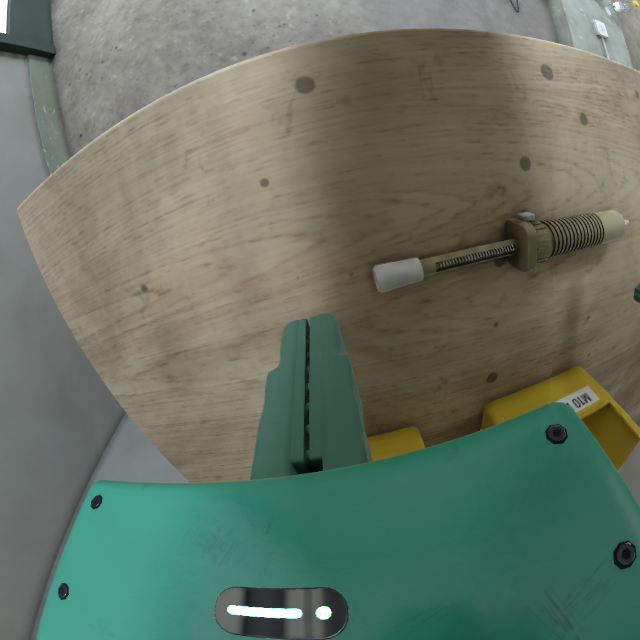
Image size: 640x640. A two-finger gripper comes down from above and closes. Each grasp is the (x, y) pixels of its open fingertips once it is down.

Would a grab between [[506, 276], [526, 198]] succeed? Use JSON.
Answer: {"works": true}

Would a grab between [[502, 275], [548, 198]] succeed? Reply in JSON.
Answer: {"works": true}

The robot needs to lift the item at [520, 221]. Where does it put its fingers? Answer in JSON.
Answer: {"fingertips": [[516, 195], [521, 273]]}

